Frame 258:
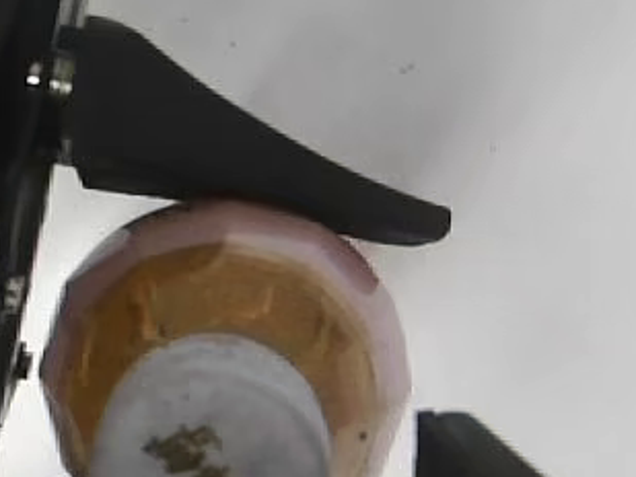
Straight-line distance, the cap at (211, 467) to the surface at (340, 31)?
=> 23.3 cm
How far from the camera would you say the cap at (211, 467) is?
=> 11.0 cm
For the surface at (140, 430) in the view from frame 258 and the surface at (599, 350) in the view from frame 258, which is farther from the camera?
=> the surface at (599, 350) in the view from frame 258
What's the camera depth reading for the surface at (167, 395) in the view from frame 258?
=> 10.9 cm
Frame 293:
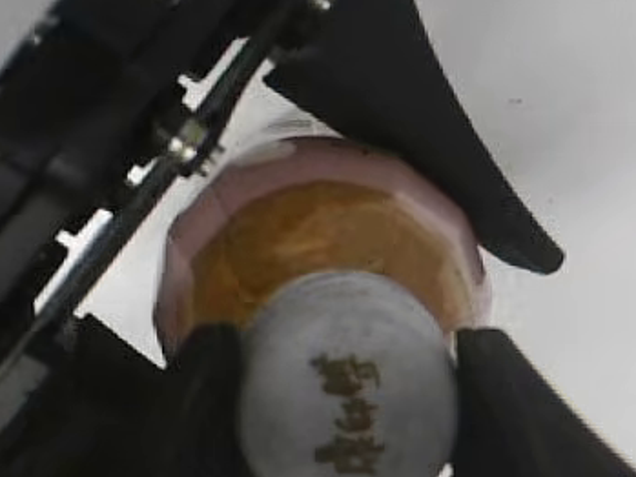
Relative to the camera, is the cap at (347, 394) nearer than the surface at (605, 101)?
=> yes
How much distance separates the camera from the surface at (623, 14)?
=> 31.3 cm
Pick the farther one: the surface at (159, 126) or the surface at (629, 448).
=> the surface at (629, 448)
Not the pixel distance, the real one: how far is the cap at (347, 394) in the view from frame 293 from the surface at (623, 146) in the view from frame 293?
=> 24.6 cm
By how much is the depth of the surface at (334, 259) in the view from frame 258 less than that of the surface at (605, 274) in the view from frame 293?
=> 16.4 cm
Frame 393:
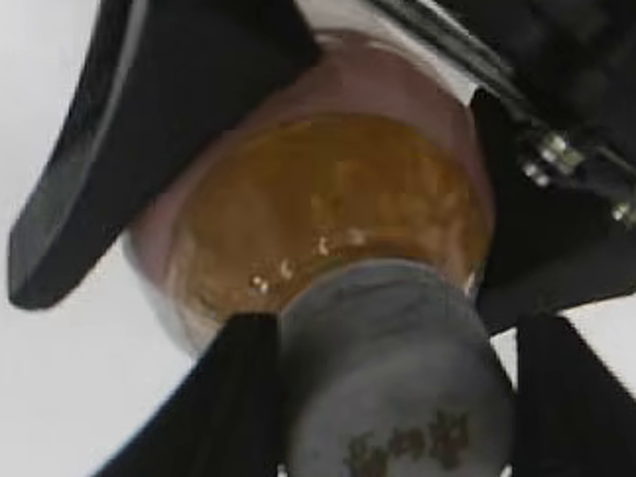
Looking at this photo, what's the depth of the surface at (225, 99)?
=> 12.7 cm
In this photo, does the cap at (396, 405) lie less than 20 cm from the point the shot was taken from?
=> yes
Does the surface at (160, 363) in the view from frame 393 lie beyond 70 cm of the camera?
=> no
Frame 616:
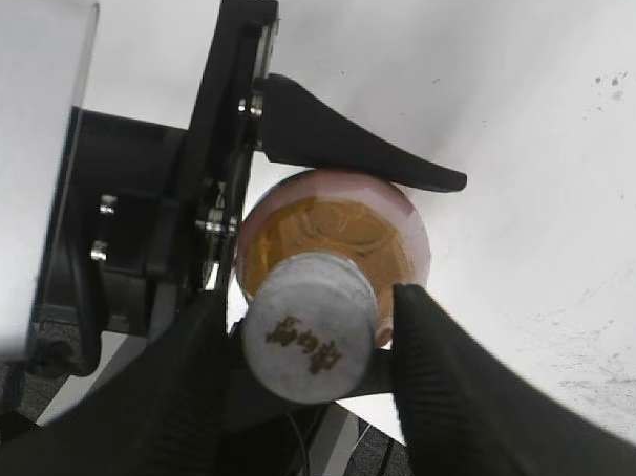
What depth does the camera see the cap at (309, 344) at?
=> 10.6 cm
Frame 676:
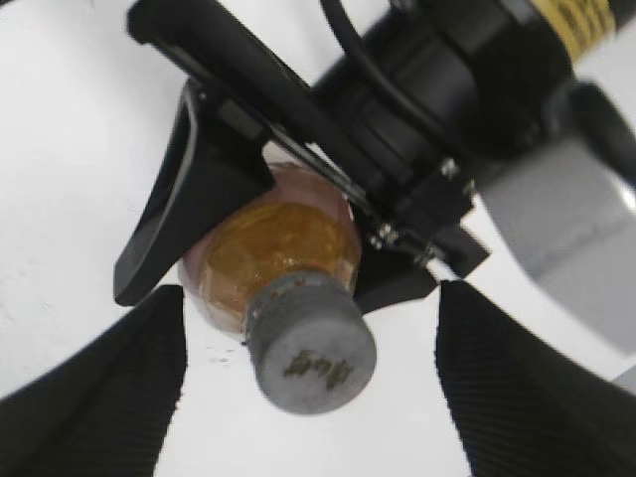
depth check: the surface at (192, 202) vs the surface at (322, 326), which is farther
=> the surface at (192, 202)
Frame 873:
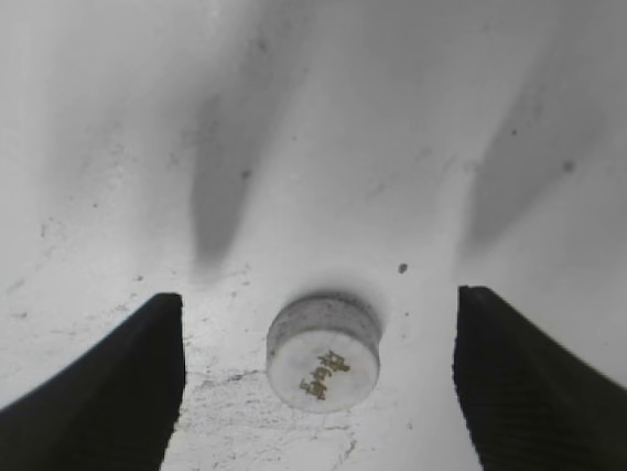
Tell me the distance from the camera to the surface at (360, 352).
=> 13.3 cm
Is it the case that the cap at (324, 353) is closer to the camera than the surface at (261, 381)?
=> yes
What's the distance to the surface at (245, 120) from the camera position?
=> 11.5 cm
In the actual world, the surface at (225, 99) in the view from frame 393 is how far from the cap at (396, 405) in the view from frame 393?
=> 4.7 cm
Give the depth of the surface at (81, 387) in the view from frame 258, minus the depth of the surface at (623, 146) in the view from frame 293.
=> -16.7 cm
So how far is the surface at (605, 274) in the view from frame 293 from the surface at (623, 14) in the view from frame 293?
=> 9.5 cm
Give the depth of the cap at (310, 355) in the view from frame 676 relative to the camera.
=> 10.9 cm
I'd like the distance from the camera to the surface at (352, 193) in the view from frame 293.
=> 15.0 cm
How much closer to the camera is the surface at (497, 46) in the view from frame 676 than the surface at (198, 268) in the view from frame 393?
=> 2.3 cm
